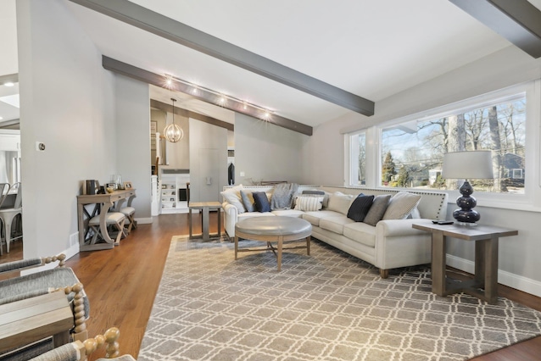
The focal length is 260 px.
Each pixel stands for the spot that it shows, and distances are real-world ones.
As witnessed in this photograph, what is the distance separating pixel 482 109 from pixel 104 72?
247 inches

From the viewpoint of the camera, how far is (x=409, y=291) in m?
2.42

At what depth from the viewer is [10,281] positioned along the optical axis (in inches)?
63.8

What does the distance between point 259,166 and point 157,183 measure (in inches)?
120

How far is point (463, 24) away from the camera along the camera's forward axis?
2.29m

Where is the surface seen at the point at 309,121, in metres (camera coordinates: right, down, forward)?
(0.91, -1.36, 6.01)

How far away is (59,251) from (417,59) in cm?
493

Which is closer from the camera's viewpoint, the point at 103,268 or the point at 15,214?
the point at 103,268

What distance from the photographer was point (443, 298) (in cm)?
228

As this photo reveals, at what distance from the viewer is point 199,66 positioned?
4.51 metres

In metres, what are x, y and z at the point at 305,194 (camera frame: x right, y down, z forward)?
(0.67, 0.27, 4.96)

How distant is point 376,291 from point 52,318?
7.76 ft

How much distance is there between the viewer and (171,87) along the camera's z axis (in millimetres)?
5510

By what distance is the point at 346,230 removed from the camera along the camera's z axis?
129 inches

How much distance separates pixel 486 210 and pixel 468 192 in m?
0.44

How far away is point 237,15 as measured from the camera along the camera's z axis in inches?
114

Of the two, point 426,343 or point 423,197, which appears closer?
point 426,343

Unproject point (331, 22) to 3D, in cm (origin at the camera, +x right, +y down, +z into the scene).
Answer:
(63, -162, 267)

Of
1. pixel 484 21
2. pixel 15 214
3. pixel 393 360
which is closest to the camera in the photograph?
pixel 393 360

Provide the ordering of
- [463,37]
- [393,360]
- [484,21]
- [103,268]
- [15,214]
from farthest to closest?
1. [15,214]
2. [103,268]
3. [463,37]
4. [484,21]
5. [393,360]

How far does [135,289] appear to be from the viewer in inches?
99.9

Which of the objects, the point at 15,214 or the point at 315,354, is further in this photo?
the point at 15,214

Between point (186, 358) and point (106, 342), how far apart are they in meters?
0.86
